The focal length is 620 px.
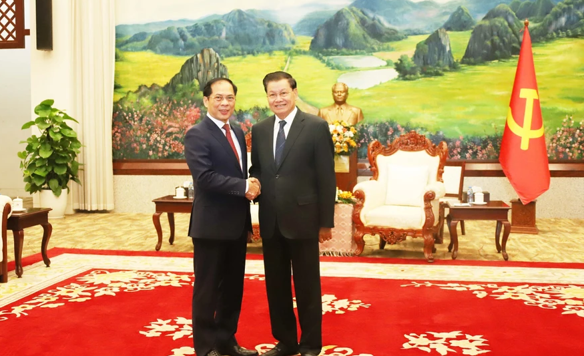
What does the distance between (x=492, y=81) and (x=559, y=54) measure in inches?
36.6

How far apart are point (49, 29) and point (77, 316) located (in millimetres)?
6122

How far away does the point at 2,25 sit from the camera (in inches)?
334

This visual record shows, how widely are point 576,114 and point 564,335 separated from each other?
18.6ft

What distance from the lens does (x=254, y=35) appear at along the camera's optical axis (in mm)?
9194

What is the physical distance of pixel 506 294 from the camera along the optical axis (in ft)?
14.5

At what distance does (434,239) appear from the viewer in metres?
6.01

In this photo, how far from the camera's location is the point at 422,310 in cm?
401

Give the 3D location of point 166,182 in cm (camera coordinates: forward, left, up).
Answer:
(931, 190, -7)

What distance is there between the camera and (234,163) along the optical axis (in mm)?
3005

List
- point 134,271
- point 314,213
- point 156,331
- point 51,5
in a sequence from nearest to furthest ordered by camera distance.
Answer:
1. point 314,213
2. point 156,331
3. point 134,271
4. point 51,5

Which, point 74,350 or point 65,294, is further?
point 65,294

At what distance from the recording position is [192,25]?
30.5ft

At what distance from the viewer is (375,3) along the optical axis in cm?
891

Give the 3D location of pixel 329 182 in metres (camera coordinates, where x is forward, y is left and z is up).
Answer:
(2.95, -0.18, -0.02)

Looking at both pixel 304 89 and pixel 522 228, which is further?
pixel 304 89

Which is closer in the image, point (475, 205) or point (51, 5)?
point (475, 205)

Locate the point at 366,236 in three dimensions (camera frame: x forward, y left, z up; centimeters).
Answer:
(708, -85, -67)

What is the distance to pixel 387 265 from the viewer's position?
548 centimetres

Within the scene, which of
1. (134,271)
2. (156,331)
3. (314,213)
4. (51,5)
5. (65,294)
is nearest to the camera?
(314,213)

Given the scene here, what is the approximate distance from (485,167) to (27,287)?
20.3 feet

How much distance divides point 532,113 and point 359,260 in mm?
3269

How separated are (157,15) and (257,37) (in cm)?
159
